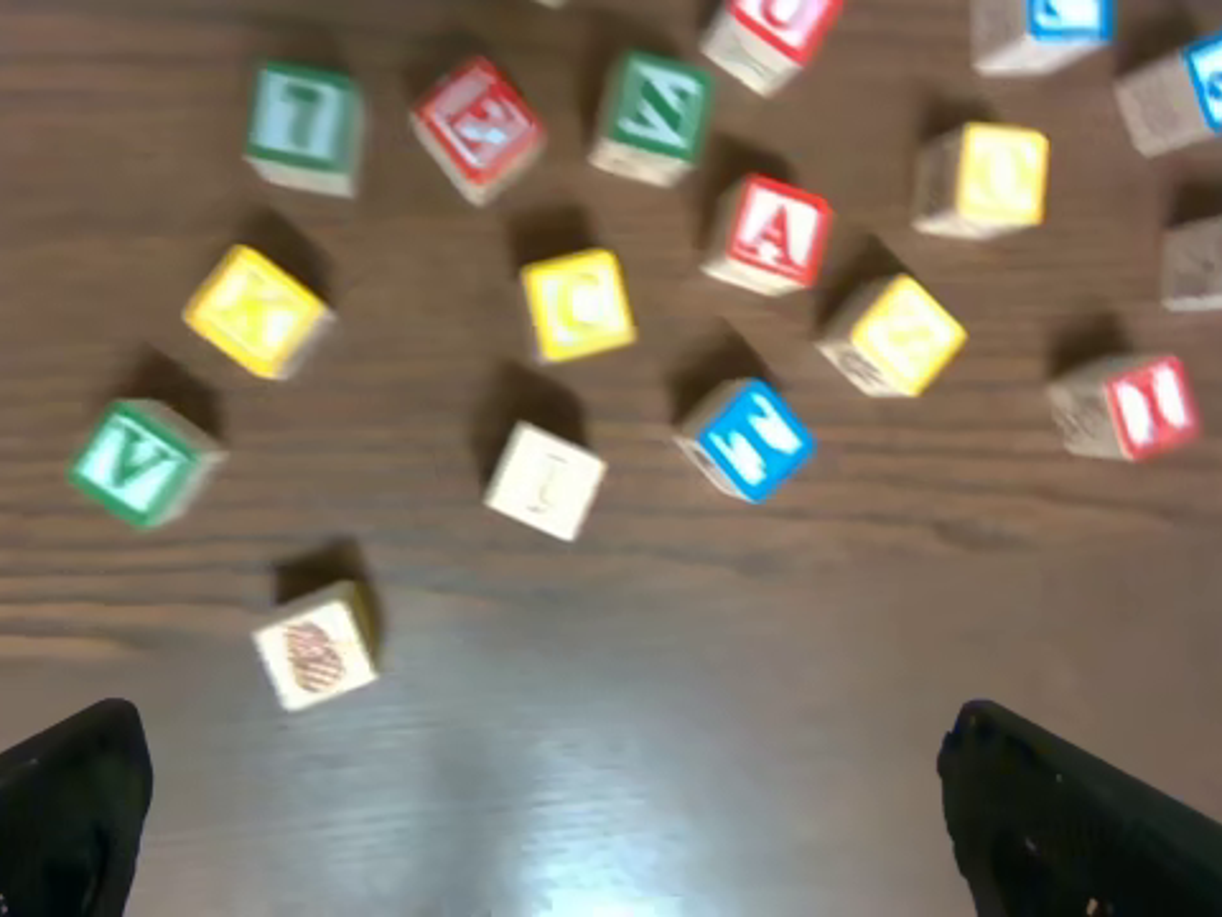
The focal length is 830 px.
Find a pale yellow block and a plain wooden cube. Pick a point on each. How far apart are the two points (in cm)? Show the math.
Pale yellow block: pixel (907, 334), depth ≈ 27.7 cm
Plain wooden cube: pixel (314, 648), depth ≈ 26.4 cm
Difference in the image plane ≈ 22.1 cm
Depth difference = 27.7 − 26.4 = 1.3 cm
Total distance = √(difference in the image plane² + depth difference²) = √(22.1² + 1.3²) = 22.1 cm
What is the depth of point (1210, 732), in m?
0.335
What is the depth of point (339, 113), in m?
0.253
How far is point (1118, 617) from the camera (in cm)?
32.7
